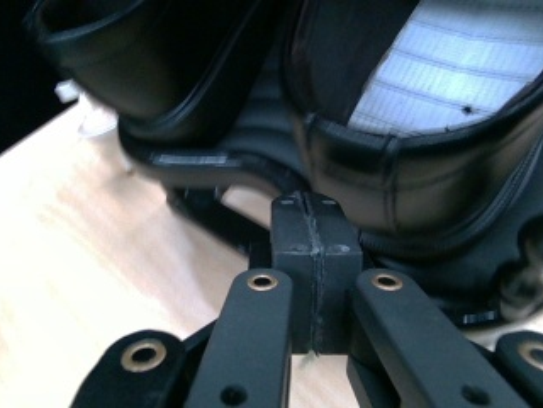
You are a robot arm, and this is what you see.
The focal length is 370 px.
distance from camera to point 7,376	0.27 m.
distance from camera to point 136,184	0.37 m.
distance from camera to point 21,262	0.33 m.
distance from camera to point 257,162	0.20 m.
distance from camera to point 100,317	0.29 m.
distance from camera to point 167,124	0.20 m.
